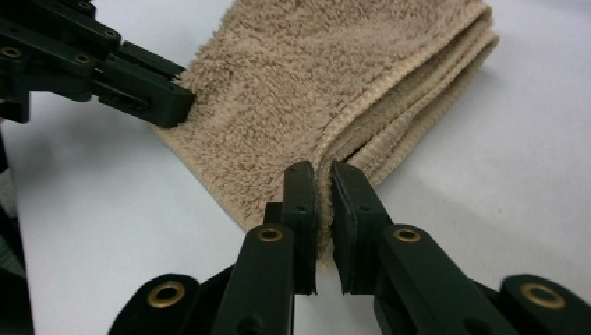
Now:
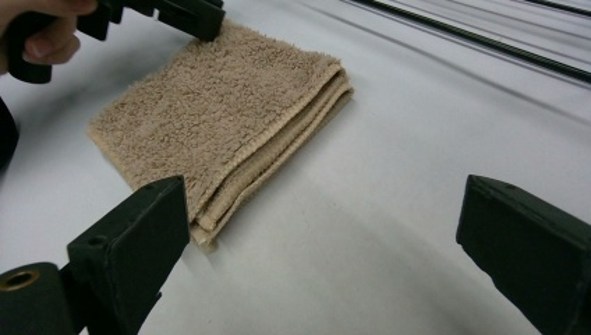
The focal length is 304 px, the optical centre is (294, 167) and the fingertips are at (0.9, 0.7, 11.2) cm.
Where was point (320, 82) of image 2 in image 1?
[453, 27]
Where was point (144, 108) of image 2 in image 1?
[214, 94]
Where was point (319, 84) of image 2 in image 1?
[453, 30]
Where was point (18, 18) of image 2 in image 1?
out of view
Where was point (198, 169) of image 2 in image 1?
[291, 162]
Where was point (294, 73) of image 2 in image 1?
[405, 22]
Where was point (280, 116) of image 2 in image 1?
[391, 70]
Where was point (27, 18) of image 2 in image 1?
out of view
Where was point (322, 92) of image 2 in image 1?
[453, 45]
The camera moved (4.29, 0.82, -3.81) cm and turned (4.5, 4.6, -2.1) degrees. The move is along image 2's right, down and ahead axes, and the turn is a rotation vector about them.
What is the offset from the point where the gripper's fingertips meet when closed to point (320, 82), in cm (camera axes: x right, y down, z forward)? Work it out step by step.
In image 1: (453, 27)
Lens distortion: small
With the camera's turn undone = (453, 27) rotated by (-4.5, -4.6, 2.1) degrees = (423, 65)
Shift in x = 423 - 320 = 103 px
Pixels from centre = 423 - 294 = 129 px
Depth = (focal length * move right - pixels from centre * move ahead) / shift = (304 * 4.29 - 129 * (-3.81)) / 103 = (1304.16 - (-491.49)) / 103 = 1795.65 / 103 = 17.4 cm
Right of the camera = (x - centre x) * depth / focal length = (320 - 294) * 17.4 / 304 = 1.5 cm
Down from the camera = (y - centre y) * depth / focal length = (82 - 167) * 17.4 / 304 = -4.9 cm
Offset = (right, down, depth) - fingertips = (1.5, -4.9, 17.4) - (0.9, 0.7, 11.2) = (0.6, -5.6, 6.2) cm
Between the fingers? no
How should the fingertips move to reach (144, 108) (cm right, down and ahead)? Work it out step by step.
In image 1: (214, 94)
Lens distortion: small
With the camera's turn undone = (214, 94) rotated by (-4.5, -4.6, 2.1) degrees = (191, 114)
Shift in x = 191 - 144 = 47 px
Pixels from centre = 191 - 294 = -103 px
Depth = (focal length * move right - pixels from centre * move ahead) / shift = (304 * 4.29 - (-103) * (-3.81)) / 47 = (1304.16 - 392.43) / 47 = 911.73 / 47 = 19.4 cm
Right of the camera = (x - centre x) * depth / focal length = (144 - 294) * 19.4 / 304 = -9.6 cm
Down from the camera = (y - centre y) * depth / focal length = (108 - 167) * 19.4 / 304 = -3.8 cm
Offset = (right, down, depth) - fingertips = (-9.6, -3.8, 19.4) - (0.9, 0.7, 11.2) = (-10.5, -4.5, 8.2) cm
Between the fingers? no
